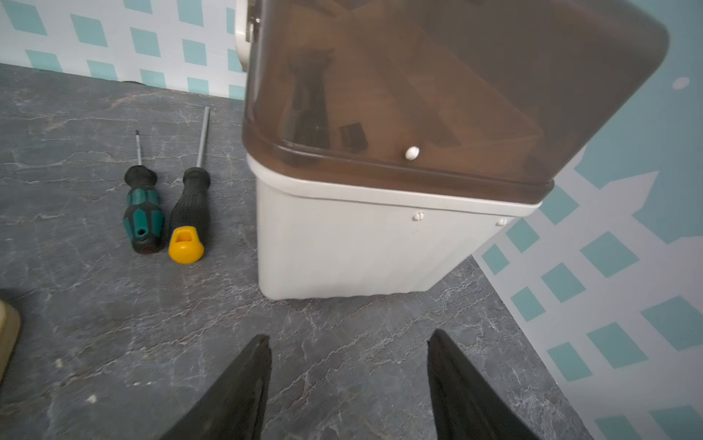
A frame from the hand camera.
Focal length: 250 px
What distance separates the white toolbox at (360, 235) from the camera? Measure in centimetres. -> 15.0 centimetres, roughly.
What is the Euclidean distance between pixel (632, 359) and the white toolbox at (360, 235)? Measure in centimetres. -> About 27.2 centimetres.
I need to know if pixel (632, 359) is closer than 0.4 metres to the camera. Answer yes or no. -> yes
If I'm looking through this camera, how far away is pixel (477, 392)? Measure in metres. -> Around 0.065 metres.
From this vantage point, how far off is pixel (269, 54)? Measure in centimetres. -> Its depth is about 8.6 centimetres.
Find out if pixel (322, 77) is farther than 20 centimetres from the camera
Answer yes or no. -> no
